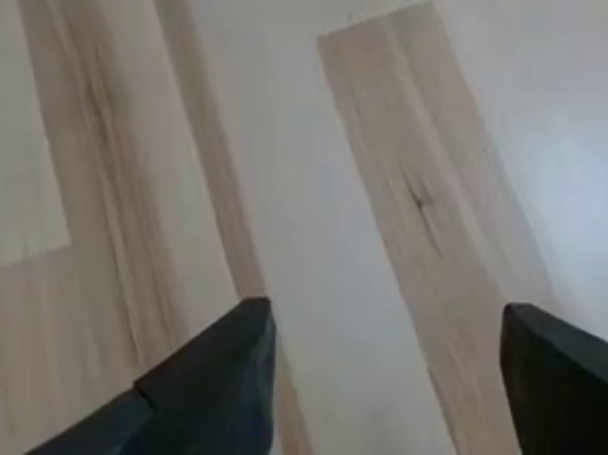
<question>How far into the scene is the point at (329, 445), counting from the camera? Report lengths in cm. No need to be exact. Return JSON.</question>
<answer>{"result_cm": 18}</answer>
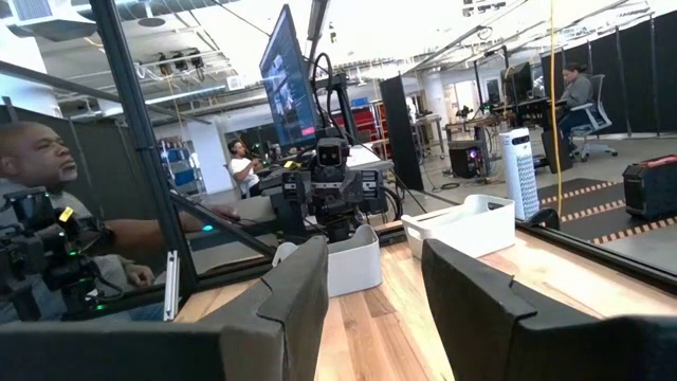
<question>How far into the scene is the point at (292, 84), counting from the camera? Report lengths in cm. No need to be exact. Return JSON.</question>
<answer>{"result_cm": 113}</answer>
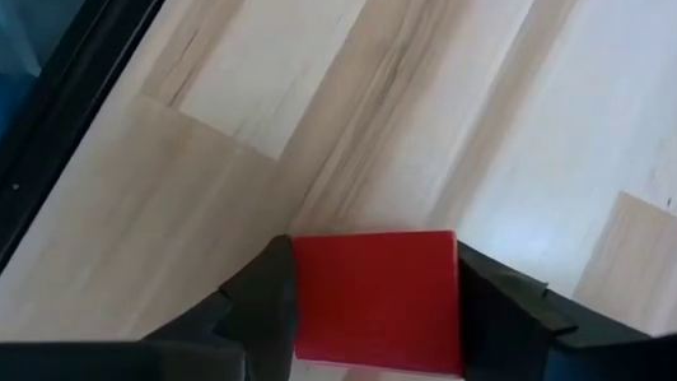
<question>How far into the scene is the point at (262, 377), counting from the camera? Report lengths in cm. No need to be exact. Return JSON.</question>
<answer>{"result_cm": 7}</answer>
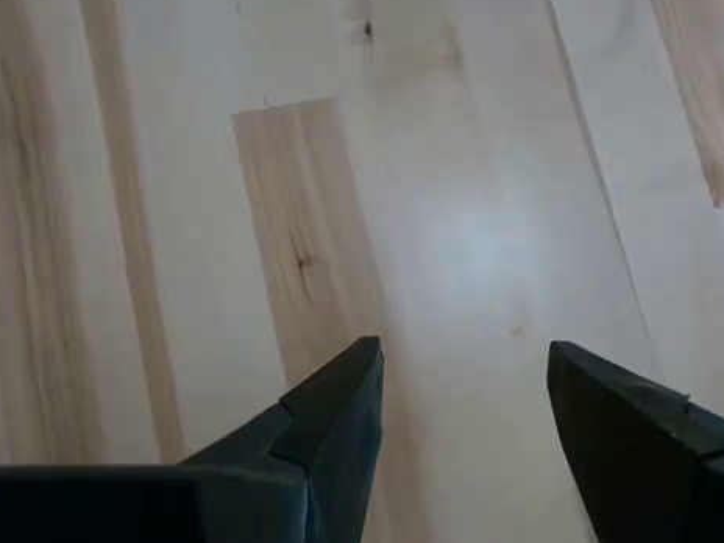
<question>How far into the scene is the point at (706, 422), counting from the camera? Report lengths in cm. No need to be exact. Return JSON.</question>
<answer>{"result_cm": 6}</answer>
